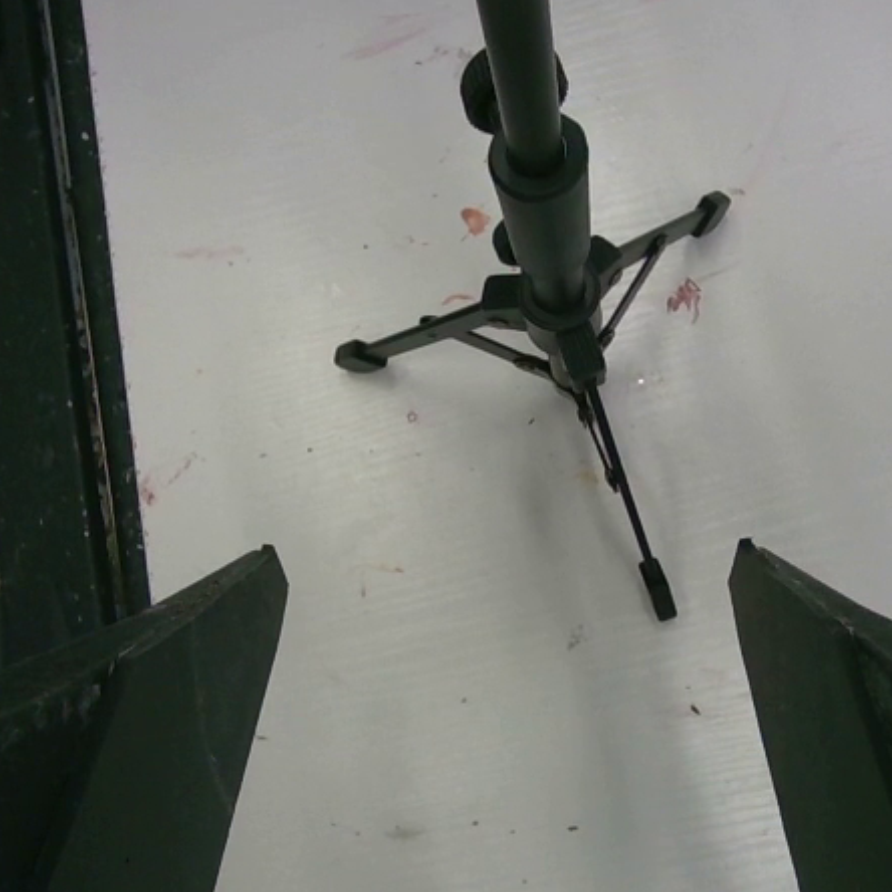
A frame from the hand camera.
The approach-axis offset between the TCP and the small black tripod stand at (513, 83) is 4 centimeters.
